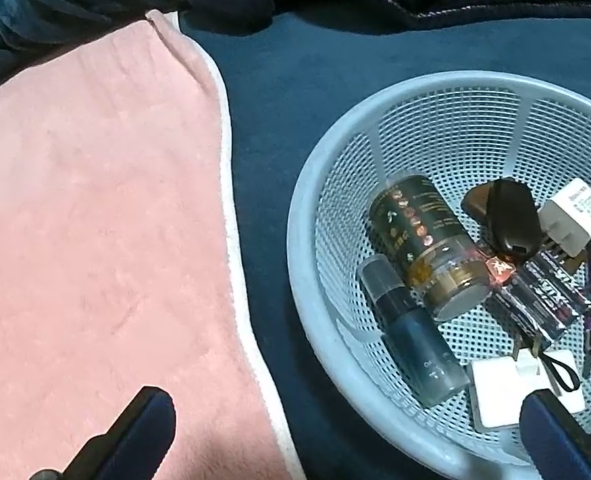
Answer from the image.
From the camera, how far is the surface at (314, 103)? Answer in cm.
approximately 36.0 cm
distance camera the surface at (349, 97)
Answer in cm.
approximately 36.0 cm
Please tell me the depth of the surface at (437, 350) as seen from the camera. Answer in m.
approximately 0.203 m
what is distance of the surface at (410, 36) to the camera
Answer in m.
approximately 0.420 m
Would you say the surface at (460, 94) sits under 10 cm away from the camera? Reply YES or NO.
NO
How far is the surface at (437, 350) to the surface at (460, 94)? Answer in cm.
approximately 17.1 cm
